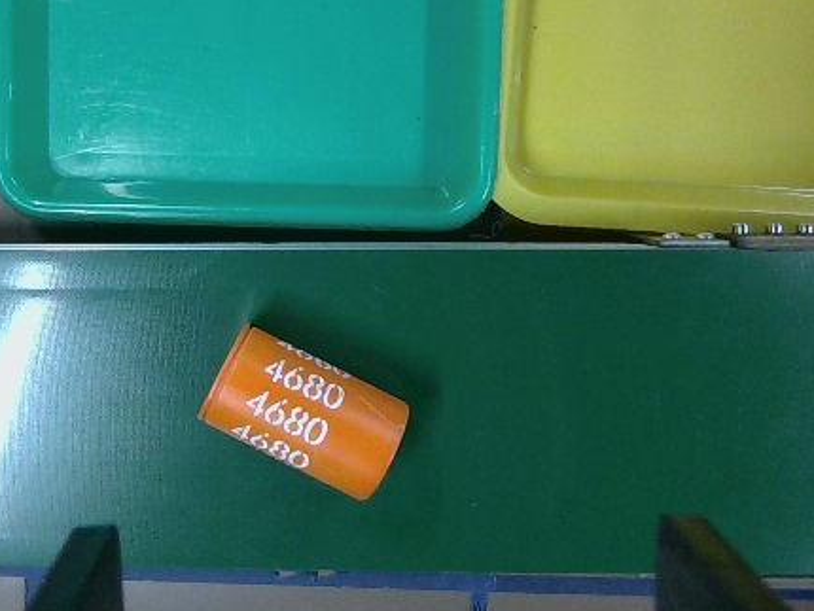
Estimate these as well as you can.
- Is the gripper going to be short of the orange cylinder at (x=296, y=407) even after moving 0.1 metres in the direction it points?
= yes
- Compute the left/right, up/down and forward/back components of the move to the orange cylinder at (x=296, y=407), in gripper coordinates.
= left by 0.022 metres; down by 0.046 metres; forward by 0.214 metres
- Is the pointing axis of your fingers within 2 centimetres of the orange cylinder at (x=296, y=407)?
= no
